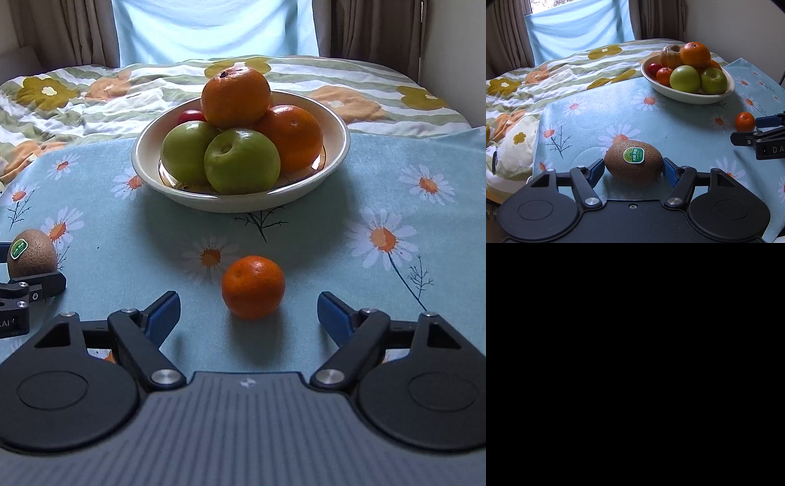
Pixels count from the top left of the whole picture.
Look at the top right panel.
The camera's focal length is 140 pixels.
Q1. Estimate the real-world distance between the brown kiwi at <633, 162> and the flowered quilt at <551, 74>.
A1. 39.4 inches

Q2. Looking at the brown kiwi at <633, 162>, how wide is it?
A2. 2.3 inches

